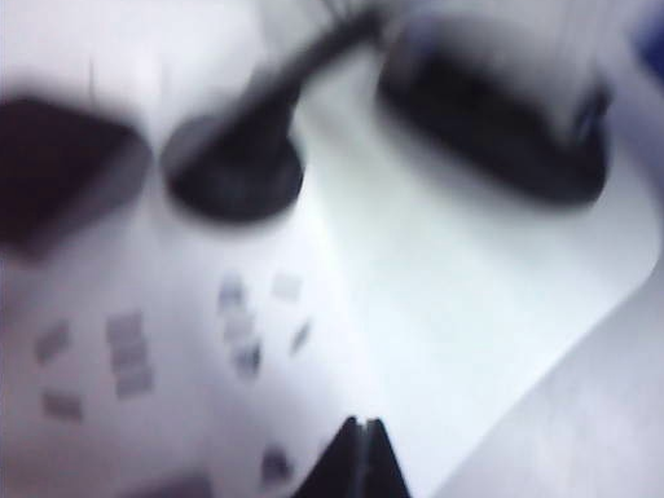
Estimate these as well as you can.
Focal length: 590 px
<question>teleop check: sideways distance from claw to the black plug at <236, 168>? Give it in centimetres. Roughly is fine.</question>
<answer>Best guess: 4cm left.</answer>
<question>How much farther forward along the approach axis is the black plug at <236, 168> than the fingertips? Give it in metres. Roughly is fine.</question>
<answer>0.07m more.</answer>
